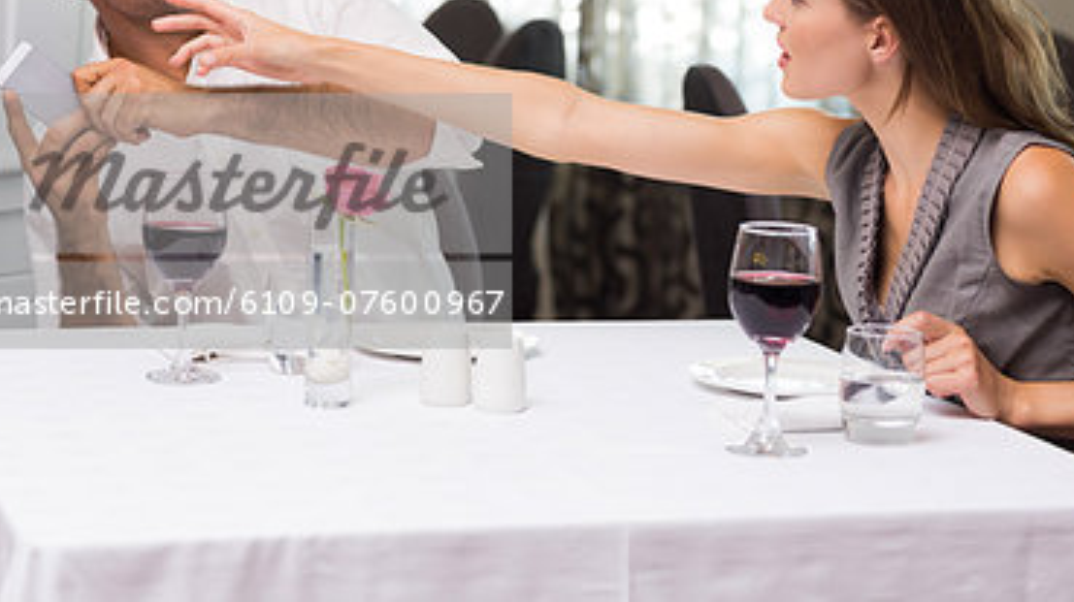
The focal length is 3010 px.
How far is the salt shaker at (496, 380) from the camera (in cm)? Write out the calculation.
Edges: (514, 337), (514, 413)
Actual size: about 6.6 cm
Size in the image = 413 - 337 = 76 px
Distance from the camera = focal length * actual size / size in the image = 3010 * 6.6 / 76 = 261.4 cm
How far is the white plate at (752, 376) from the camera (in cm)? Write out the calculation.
Edges: (690, 376), (838, 378)
Actual size: about 13.8 cm
Size in the image = sqrt((838 - 690)^2 + (378 - 376)^2) = 148 px
Distance from the camera = focal length * actual size / size in the image = 3010 * 13.8 / 148 = 280.7 cm
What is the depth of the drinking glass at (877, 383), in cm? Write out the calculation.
Edges: (882, 323), (882, 443)
Actual size: about 10.2 cm
Size in the image = 443 - 323 = 120 px
Distance from the camera = focal length * actual size / size in the image = 3010 * 10.2 / 120 = 255.8 cm
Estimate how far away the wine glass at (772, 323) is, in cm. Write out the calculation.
Edges: (775, 220), (775, 456)
Actual size: about 19.8 cm
Size in the image = 456 - 220 = 236 px
Distance from the camera = focal length * actual size / size in the image = 3010 * 19.8 / 236 = 252.5 cm
